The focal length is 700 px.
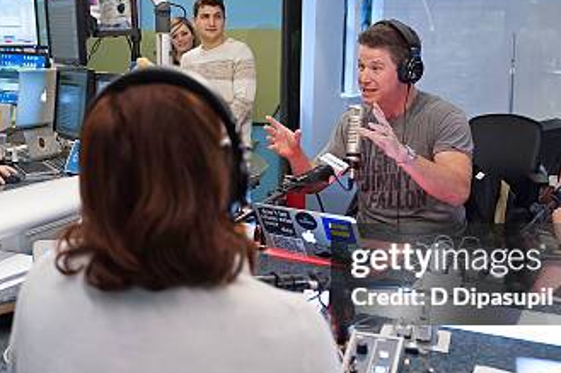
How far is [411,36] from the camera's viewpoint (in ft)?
7.77

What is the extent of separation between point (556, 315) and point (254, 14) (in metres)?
3.78

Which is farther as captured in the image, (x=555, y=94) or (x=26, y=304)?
(x=555, y=94)

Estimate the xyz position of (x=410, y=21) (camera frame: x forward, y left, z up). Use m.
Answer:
(4.82, -0.88, 1.13)

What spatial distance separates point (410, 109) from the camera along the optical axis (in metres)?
2.47

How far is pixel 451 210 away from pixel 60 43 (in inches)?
89.4

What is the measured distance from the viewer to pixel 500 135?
306 centimetres

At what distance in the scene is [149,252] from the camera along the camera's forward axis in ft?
2.72

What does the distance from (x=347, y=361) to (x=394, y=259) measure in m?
0.52

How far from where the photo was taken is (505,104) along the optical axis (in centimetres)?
463

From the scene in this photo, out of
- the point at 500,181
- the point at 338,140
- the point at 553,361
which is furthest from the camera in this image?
the point at 500,181

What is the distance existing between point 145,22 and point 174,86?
4.82 meters

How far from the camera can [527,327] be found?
1.64m

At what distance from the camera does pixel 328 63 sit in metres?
6.25

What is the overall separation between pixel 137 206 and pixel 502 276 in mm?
1191

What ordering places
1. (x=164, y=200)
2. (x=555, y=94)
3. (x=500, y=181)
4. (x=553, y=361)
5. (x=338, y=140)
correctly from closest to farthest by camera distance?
(x=164, y=200) → (x=553, y=361) → (x=338, y=140) → (x=500, y=181) → (x=555, y=94)

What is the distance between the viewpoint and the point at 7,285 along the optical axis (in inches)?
64.5

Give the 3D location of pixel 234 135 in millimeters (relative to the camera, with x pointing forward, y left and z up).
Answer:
(928, 62, 68)

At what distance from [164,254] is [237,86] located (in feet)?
12.0

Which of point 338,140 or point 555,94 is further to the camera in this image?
point 555,94

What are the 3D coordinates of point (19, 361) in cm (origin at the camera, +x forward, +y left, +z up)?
(90, 34, -23)

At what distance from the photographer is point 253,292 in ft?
2.82
